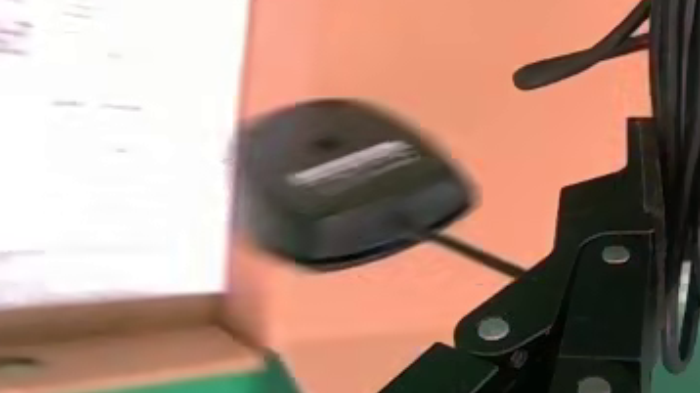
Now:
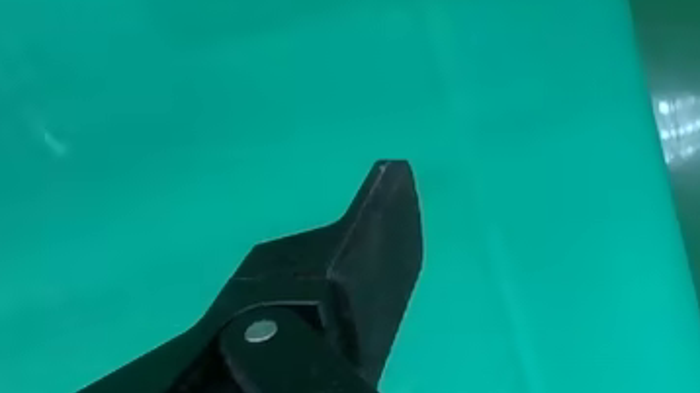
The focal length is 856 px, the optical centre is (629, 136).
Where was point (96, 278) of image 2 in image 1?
out of view
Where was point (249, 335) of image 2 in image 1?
on the gripper
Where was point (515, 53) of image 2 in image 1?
out of view
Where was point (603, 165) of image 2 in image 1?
out of view
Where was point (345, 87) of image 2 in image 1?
out of view
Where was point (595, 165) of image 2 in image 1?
out of view
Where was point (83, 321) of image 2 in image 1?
out of view
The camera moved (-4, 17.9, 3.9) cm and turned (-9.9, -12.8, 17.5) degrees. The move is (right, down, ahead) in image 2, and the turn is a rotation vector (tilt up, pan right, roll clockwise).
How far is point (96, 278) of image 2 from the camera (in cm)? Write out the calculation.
Match in image 1: out of view, so can't triangulate
Depth: about 29.9 cm
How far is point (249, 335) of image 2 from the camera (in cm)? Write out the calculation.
Match in image 1: it moves with the camera, so can't triangulate
Depth: about 9.8 cm
